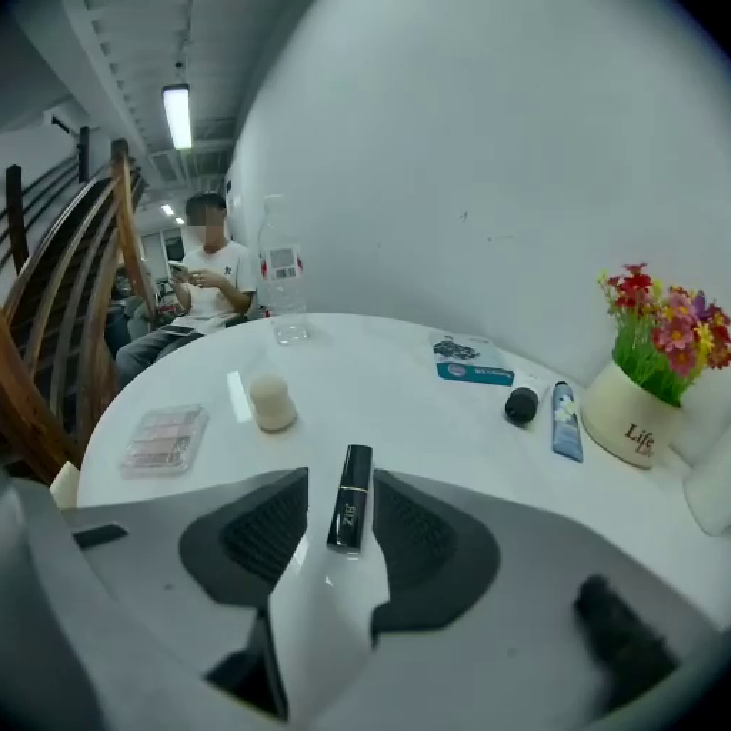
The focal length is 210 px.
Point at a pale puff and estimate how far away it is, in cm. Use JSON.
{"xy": [270, 403], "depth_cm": 18.2}
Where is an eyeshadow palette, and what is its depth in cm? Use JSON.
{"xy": [166, 436], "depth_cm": 18.1}
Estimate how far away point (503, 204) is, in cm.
24.9
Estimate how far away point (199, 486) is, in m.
0.146
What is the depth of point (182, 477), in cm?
15.0
